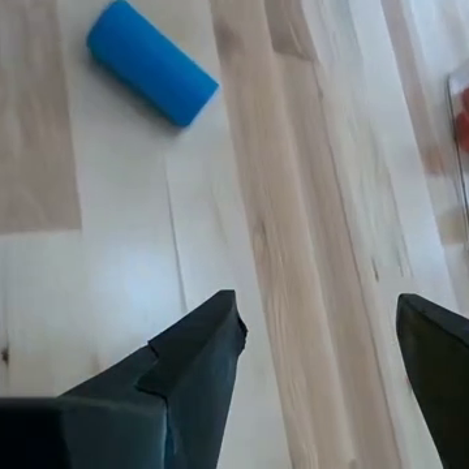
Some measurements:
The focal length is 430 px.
- I need to point straight at the blue block at (129,46). How much left/right, how much up/down? In meters, please.
- 0.082 m left and 0.070 m up
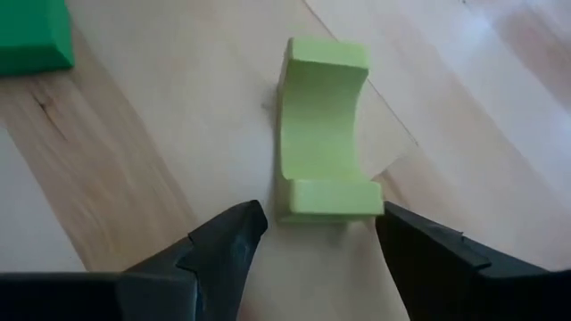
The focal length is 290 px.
- I need to point straight at the green block at (37,52). How much left/right, how much up/down? In meters, please.
- 0.094 m left and 0.056 m up
